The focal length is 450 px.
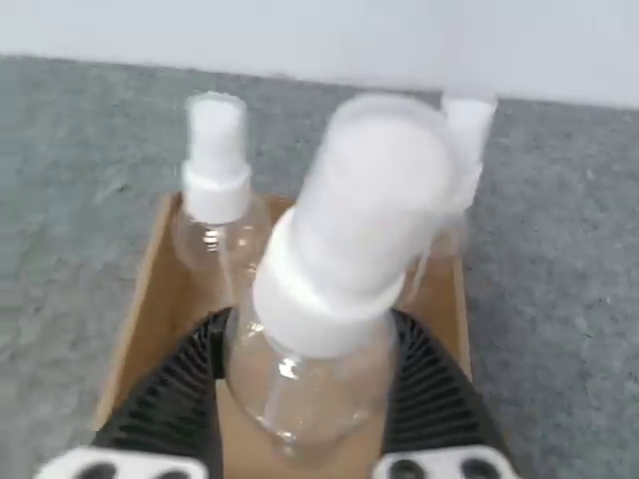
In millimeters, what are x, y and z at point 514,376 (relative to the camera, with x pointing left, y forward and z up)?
(-106, 258, -78)

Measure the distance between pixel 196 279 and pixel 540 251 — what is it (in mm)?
224

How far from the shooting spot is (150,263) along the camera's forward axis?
0.710ft

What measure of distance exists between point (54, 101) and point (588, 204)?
1.302 ft

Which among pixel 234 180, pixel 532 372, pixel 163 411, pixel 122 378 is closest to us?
pixel 163 411

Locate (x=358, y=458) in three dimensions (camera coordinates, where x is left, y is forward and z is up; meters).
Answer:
(-0.015, 0.229, -0.110)

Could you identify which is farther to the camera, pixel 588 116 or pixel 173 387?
pixel 588 116

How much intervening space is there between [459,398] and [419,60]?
12.18 inches

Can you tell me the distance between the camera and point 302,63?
0.352 metres

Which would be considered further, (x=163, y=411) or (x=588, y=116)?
(x=588, y=116)

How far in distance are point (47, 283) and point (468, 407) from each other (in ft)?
0.851

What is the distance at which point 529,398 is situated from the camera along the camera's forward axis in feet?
0.829

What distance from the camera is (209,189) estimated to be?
15.4cm

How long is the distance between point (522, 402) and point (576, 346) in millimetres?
52

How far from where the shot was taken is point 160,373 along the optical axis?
9.5 cm

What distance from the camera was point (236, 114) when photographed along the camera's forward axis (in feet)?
0.484

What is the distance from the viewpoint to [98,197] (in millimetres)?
295

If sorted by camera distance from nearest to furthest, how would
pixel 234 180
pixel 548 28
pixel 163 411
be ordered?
pixel 163 411 → pixel 234 180 → pixel 548 28

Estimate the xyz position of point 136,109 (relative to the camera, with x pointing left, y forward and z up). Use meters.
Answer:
(0.143, 0.336, 0.097)

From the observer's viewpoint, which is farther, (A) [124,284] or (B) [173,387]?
(A) [124,284]

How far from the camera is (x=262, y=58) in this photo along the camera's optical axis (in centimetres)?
34.9

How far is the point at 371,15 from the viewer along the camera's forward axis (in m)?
0.317

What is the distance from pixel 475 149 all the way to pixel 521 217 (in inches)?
6.88
